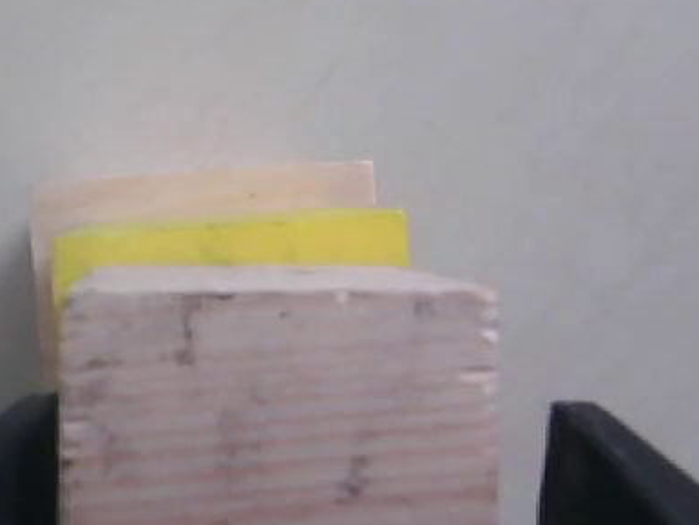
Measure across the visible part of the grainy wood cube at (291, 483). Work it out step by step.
Real size ≈ 4.9 cm
Endpoints: (62, 483), (495, 483)
Size in pixels = 495 − 62 = 433 px
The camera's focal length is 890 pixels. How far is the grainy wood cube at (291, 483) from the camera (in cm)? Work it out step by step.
Distance = focal length × real size / size in pixels = 890 × 4.9 / 433 = 10.1 cm
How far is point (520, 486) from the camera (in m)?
0.307
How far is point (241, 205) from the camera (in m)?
0.199
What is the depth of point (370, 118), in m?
0.294
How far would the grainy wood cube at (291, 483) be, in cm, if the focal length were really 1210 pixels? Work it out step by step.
Distance = focal length × real size / size in pixels = 1210 × 4.9 / 433 = 13.7 cm
